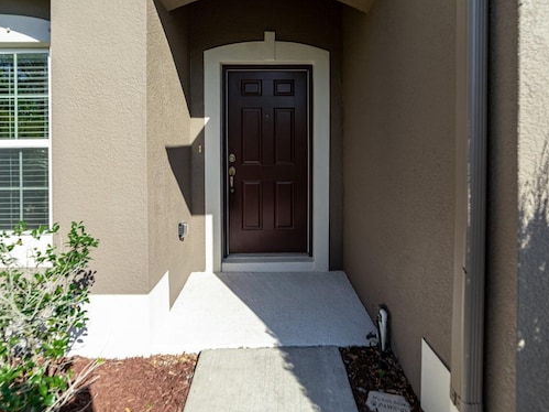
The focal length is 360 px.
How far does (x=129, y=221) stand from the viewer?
2.28 m

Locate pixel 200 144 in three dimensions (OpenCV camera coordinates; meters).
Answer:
(-0.78, -0.65, 3.69)

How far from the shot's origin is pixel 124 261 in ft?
7.53

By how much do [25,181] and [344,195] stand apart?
110 inches

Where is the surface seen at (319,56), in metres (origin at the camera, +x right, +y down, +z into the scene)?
(0.47, -1.55, 3.64)

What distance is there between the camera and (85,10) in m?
2.15

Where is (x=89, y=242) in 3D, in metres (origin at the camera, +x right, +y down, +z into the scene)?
(-1.10, 0.21, 2.10)

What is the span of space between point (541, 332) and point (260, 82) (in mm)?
3270

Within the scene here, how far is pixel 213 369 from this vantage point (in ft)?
7.20

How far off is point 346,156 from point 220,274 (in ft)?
5.72

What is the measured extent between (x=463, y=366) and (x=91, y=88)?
2.45m

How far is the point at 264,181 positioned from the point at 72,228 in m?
2.15

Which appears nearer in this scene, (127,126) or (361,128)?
(127,126)

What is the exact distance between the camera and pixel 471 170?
138 centimetres

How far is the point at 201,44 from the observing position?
11.7ft

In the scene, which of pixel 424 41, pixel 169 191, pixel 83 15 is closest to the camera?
pixel 424 41

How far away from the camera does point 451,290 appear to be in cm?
161

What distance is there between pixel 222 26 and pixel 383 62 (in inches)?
76.2

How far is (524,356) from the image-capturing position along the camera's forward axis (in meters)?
1.30

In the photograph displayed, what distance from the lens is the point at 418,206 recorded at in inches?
76.0

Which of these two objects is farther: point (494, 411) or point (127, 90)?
point (127, 90)

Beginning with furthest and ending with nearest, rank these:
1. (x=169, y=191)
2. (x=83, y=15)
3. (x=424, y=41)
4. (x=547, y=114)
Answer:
(x=169, y=191)
(x=83, y=15)
(x=424, y=41)
(x=547, y=114)
